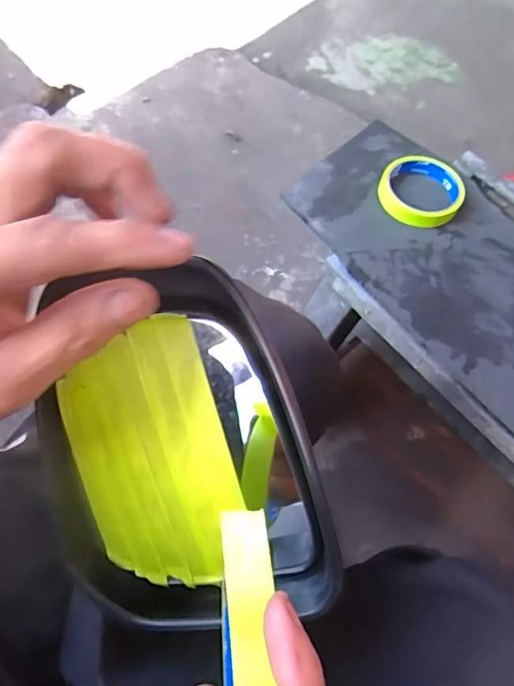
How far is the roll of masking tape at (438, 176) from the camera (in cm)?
53.4
